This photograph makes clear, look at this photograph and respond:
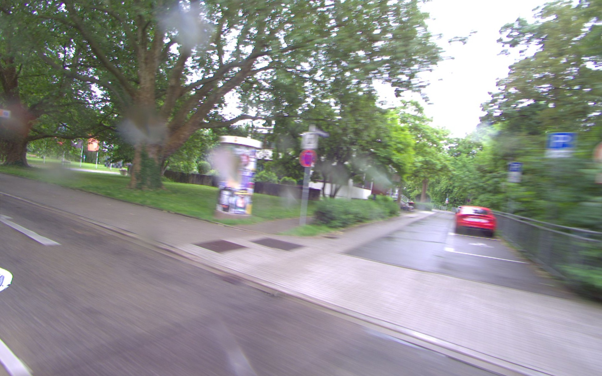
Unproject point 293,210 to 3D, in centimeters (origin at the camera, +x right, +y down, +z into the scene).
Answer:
(-54, 75, 1748)

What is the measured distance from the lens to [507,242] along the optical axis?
43.8 ft

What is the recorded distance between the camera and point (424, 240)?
1182cm

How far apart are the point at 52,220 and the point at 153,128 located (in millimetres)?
8171

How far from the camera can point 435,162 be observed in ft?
108

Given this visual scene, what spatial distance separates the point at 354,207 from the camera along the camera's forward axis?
15.5 meters

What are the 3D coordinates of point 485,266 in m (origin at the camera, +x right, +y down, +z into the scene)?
(4.74, 1.75, 8.01)

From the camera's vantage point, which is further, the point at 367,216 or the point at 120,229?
the point at 367,216

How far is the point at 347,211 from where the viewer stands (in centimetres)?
1347

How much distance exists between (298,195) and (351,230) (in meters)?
19.1

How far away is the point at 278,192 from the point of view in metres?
33.2

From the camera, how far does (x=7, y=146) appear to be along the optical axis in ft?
82.5

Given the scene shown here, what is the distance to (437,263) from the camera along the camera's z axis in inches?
308

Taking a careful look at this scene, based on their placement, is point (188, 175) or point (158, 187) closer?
point (158, 187)

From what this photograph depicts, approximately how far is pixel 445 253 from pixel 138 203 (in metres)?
11.4

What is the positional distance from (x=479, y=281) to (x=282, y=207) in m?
13.7

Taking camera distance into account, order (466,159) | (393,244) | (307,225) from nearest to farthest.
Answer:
(393,244) < (307,225) < (466,159)

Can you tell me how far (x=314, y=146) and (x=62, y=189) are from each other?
40.8 ft

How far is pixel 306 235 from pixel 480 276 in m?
5.11

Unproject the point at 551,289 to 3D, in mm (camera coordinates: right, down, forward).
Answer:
(5001, 1808, 6202)

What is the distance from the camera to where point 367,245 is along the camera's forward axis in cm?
961

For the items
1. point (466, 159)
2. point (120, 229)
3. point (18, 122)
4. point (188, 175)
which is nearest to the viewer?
point (120, 229)

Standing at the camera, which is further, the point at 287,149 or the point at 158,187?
the point at 287,149
